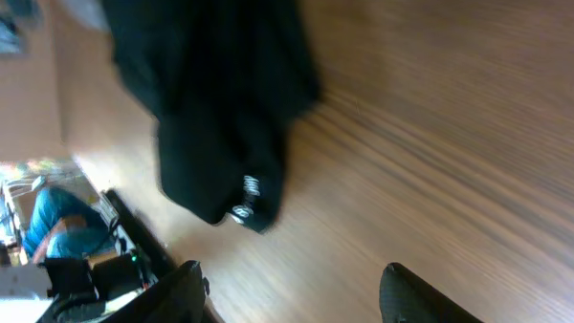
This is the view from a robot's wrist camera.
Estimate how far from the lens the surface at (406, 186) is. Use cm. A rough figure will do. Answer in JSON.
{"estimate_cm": 21}
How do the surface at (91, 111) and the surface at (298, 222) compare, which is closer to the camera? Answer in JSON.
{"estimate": "surface at (298, 222)"}
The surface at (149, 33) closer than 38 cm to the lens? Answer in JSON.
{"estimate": true}
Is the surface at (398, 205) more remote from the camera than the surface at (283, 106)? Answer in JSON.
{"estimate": false}
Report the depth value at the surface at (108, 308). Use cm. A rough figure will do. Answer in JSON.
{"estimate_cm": 46}
